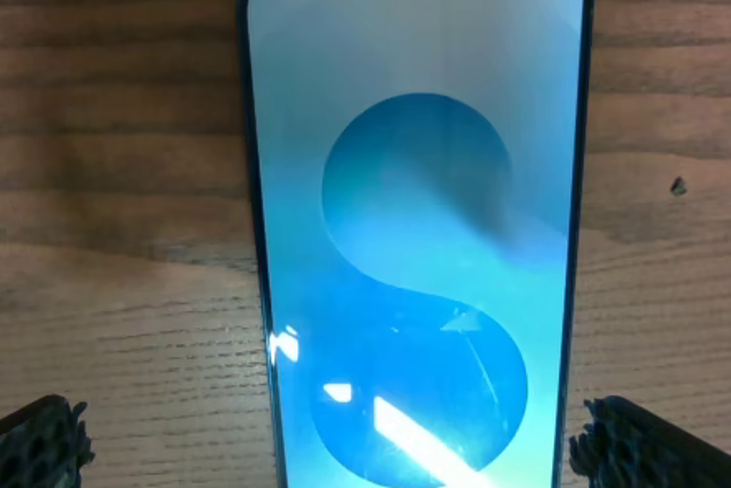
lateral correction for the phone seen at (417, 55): Right
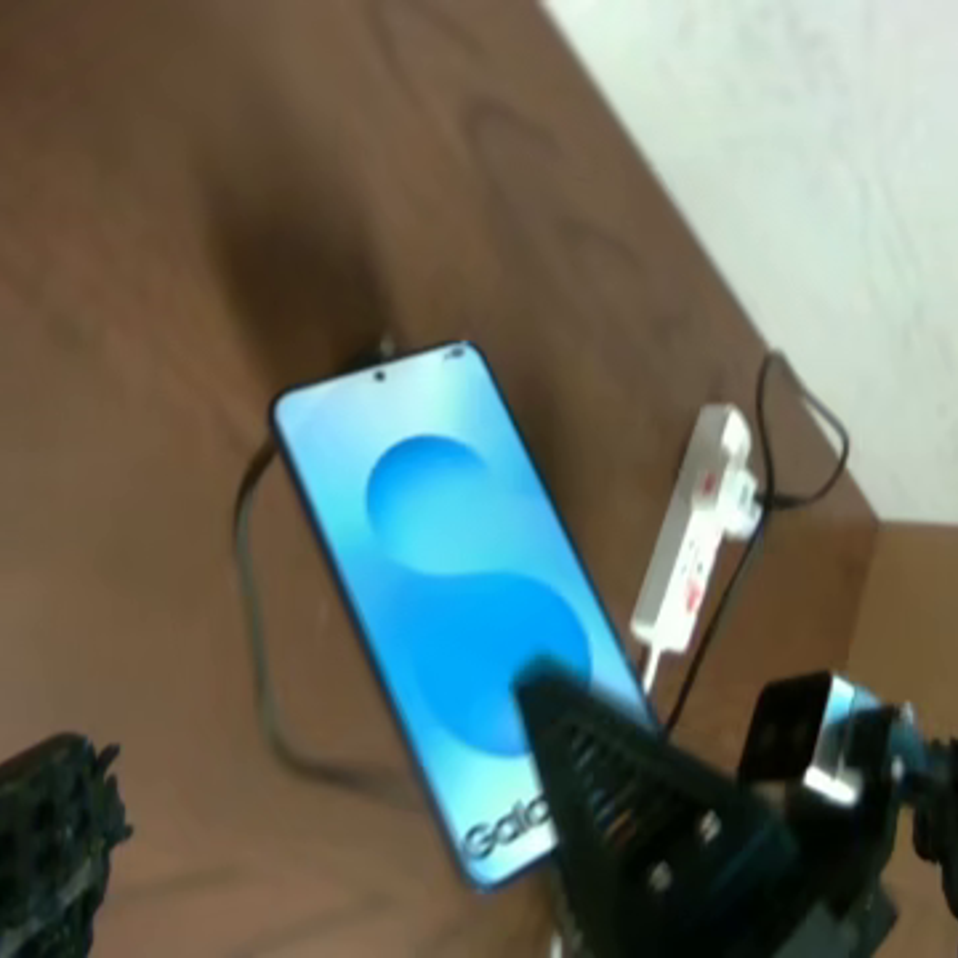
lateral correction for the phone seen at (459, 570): Left
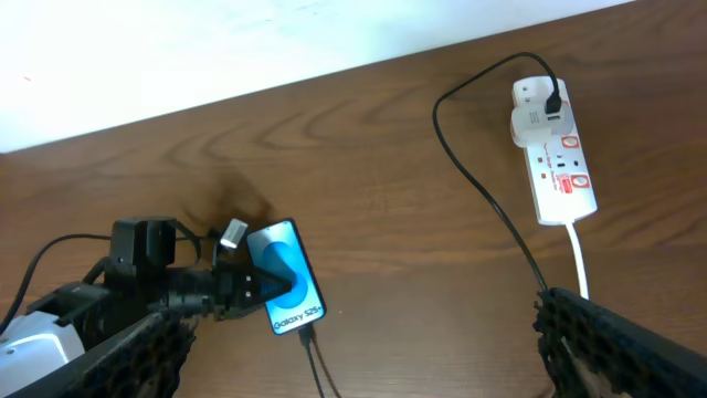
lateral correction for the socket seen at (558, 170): Right
